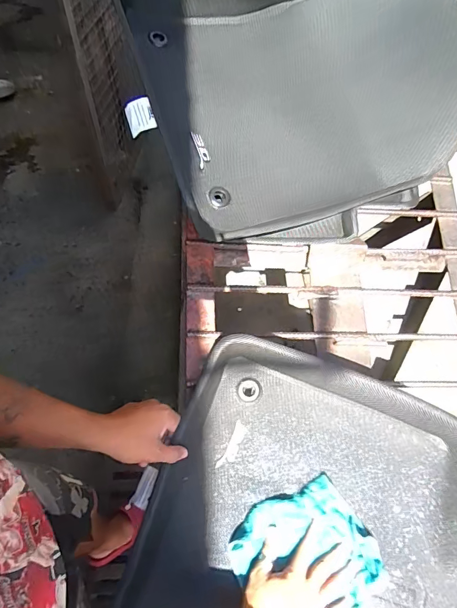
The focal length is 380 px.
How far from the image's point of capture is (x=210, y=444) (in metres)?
0.585

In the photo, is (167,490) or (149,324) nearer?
(167,490)

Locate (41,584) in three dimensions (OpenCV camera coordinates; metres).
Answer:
(-0.157, 0.236, 0.314)

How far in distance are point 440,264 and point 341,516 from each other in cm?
53.1

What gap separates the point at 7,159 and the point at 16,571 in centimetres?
249.8

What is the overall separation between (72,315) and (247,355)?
1.334 m

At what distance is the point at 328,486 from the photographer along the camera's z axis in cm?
57.2

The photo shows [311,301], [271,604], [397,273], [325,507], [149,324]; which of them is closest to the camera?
[271,604]

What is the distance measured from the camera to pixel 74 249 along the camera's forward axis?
194.7 centimetres

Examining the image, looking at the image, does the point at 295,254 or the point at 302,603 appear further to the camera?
the point at 295,254

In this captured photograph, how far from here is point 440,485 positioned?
58.4 cm

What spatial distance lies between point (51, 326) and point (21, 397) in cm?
136.2

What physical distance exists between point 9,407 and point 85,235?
175.3cm

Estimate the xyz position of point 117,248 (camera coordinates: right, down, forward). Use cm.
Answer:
(-57.4, -28.0, 199.8)

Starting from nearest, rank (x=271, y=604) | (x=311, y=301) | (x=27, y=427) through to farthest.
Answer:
(x=27, y=427) < (x=271, y=604) < (x=311, y=301)

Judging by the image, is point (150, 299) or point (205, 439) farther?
point (150, 299)

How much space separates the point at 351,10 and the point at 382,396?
85.8 centimetres

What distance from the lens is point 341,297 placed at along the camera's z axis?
707mm

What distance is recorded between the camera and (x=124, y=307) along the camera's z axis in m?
1.749

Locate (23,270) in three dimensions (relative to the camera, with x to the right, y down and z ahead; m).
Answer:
(-0.965, -0.153, 1.833)

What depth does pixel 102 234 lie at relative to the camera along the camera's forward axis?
6.718ft

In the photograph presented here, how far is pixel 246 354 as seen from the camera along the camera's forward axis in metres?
0.603

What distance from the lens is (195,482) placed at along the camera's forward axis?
57.3 centimetres
